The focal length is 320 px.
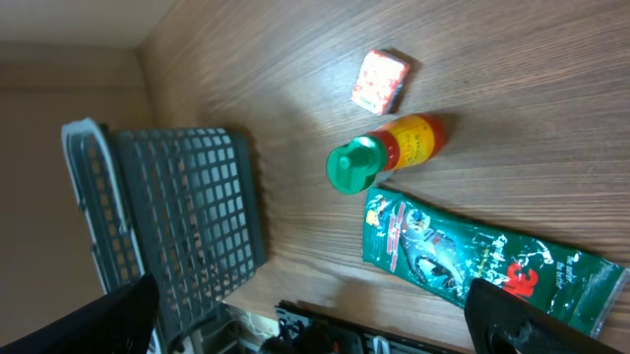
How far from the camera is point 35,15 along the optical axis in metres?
0.666

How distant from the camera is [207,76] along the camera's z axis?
73.0 cm

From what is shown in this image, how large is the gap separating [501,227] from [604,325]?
13.6 centimetres

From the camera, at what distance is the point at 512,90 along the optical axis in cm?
34.5

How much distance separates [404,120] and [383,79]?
0.086m

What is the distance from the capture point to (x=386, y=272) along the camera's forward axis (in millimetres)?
516

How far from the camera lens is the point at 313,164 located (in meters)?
0.567

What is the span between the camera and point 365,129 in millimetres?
480

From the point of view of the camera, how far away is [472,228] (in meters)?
0.395

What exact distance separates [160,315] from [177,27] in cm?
64.3

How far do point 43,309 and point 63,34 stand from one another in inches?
26.34

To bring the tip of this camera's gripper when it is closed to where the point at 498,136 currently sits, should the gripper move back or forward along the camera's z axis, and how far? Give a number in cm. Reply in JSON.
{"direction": "forward", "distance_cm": 26.9}

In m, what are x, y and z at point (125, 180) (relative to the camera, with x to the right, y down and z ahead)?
(-0.283, 0.007, 0.482)

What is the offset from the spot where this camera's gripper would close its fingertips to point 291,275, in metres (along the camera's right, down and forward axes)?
(-0.043, 0.180, 0.591)

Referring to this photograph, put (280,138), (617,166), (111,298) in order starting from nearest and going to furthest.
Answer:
(111,298)
(617,166)
(280,138)

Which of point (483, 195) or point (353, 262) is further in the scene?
point (353, 262)

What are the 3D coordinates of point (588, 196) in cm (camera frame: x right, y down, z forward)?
(28.1, 2.0, 32.2)

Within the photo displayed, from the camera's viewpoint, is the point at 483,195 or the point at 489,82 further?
the point at 483,195

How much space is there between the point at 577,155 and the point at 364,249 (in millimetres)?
302

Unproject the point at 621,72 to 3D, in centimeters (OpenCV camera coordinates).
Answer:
(28.0, -9.4, 28.6)

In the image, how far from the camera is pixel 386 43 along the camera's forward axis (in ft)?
1.403

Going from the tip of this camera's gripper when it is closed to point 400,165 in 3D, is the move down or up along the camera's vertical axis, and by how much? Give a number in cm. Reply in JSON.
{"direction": "up", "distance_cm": 4.6}

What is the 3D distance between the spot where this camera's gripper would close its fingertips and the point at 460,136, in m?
0.358

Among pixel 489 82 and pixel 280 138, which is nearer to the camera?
pixel 489 82

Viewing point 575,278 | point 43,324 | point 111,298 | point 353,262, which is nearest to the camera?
point 111,298

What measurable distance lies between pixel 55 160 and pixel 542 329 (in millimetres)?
1013

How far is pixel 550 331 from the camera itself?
0.205ft
